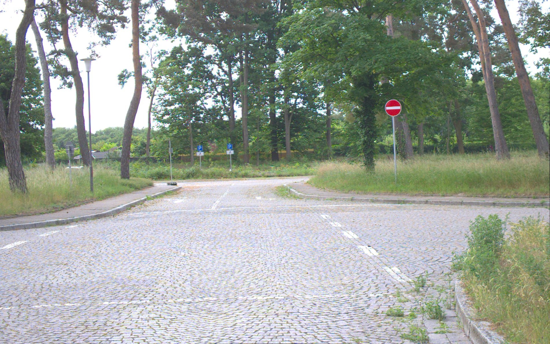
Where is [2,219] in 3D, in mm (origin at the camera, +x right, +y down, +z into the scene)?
(-7298, 1368, 26443)

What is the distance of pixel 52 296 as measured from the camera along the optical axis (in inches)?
438

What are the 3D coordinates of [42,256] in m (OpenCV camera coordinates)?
(-3.74, 1.41, 15.91)

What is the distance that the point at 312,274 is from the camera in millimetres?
12387

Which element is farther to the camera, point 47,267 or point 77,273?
point 47,267

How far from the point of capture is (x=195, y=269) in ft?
43.2

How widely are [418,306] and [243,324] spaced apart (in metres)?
1.92

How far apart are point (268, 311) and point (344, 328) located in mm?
1116

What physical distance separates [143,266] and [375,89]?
88.3 feet

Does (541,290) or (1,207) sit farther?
(1,207)

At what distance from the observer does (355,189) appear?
124ft

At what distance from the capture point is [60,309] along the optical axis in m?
10.1

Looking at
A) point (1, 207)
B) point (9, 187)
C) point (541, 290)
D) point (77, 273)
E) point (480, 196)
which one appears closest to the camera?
point (541, 290)

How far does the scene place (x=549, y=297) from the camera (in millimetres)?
7644

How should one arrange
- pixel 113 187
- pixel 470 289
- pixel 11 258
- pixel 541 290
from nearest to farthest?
pixel 541 290
pixel 470 289
pixel 11 258
pixel 113 187

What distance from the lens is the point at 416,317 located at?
9.23 m

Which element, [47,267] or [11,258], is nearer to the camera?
[47,267]

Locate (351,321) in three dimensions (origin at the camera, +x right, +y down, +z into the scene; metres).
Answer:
(0.71, 1.39, 8.97)

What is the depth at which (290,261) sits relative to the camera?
14.0 meters

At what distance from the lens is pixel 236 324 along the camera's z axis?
883cm

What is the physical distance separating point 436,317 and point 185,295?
3.00 m

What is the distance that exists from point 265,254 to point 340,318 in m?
5.89

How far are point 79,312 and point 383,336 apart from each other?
327 centimetres
